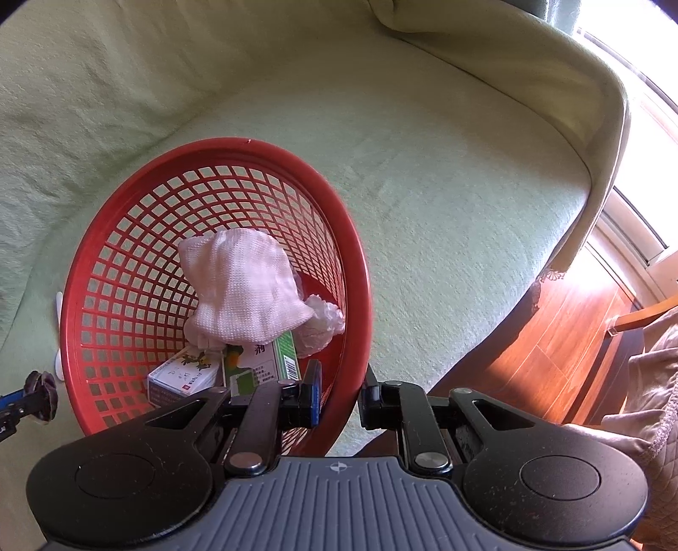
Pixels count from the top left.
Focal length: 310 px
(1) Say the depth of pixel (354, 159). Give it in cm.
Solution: That's 42cm.
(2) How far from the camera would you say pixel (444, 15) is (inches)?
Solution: Approximately 16in.
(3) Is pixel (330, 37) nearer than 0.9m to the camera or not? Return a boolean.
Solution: true
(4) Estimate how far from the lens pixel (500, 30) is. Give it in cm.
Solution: Estimated at 37cm.
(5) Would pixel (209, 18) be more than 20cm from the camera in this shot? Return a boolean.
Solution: true
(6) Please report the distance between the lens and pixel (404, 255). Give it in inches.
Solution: Around 15in.
